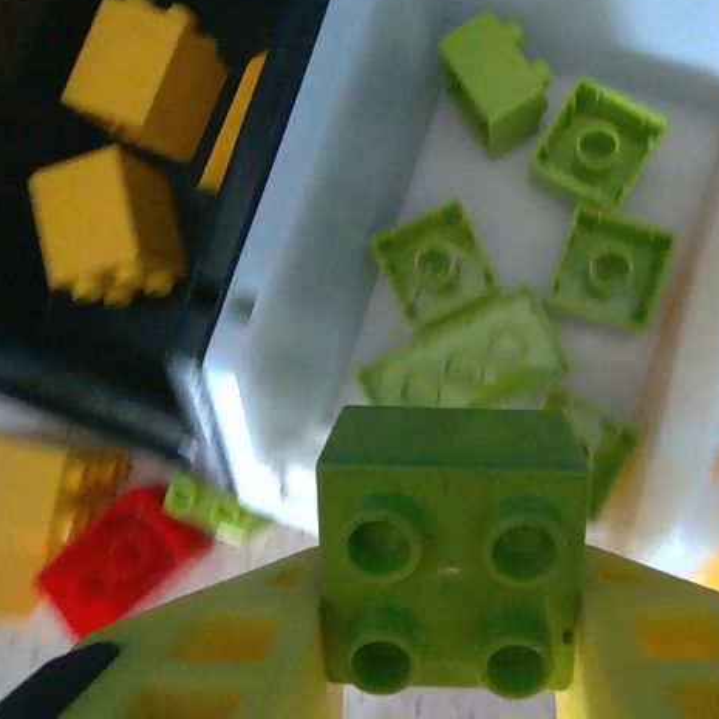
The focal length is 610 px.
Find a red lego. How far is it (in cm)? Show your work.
Position in the image: (133, 548)
Edge pixels: (57, 608), (170, 518)
Size in pixels = √((170 - 57)² + (608 - 518)²) = 144 px
Real size ≈ 4.9 cm
Distance from the camera = focal length · real size / size in pixels = 610 · 4.9 / 144 = 20.8 cm
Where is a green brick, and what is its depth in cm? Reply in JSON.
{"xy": [453, 509], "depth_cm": 7.1}
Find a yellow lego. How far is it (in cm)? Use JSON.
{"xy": [147, 78], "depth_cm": 19.6}
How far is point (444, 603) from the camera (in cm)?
7.4
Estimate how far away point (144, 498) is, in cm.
20.0
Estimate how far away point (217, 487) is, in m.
0.182
